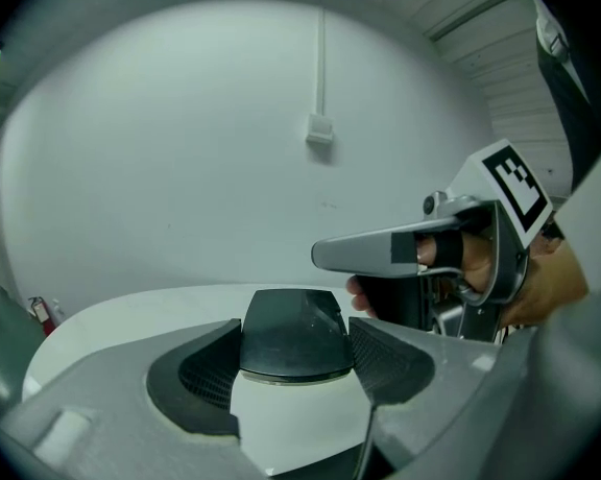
Between the spot at (349, 173) and the spot at (268, 294), the nearer to the camera turns out to be the spot at (268, 294).
From the spot at (298, 110) to the spot at (268, 174) it is 26.6 cm.
The spot at (346, 341) sits 9.1 cm from the camera.
Depth-wise, of the spot at (268, 174) and the spot at (384, 333), the nearer is the spot at (384, 333).
The distance from the camera to the spot at (298, 110) comes out to 46.9 cm.
Measured from the camera, the spot at (282, 354) is 7.9 cm away.
The distance from the spot at (268, 294) to the spot at (384, 333) is 7.9 cm.
